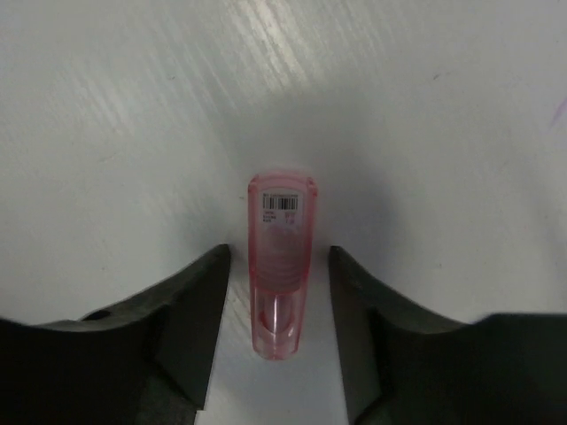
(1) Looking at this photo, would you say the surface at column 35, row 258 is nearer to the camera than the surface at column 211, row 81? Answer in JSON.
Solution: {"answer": false}
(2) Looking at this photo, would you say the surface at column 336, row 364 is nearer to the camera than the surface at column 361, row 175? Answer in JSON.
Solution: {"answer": false}
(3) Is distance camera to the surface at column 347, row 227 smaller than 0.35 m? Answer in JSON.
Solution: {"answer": true}
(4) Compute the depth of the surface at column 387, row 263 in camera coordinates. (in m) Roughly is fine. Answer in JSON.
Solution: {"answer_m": 0.15}
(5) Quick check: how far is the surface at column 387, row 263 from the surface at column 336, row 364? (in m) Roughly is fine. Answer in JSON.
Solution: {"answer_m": 0.06}
